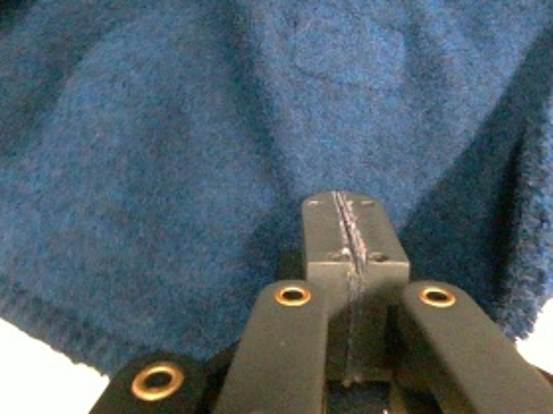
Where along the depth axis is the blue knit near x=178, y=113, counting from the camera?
roughly 11.9 cm
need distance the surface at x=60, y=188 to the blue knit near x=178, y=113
roughly 3.6 cm
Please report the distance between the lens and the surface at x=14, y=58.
roughly 11.4 cm
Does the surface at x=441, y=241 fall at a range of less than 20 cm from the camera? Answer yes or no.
yes
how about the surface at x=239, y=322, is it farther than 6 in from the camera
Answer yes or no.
no
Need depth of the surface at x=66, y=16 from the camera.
roughly 11.5 cm
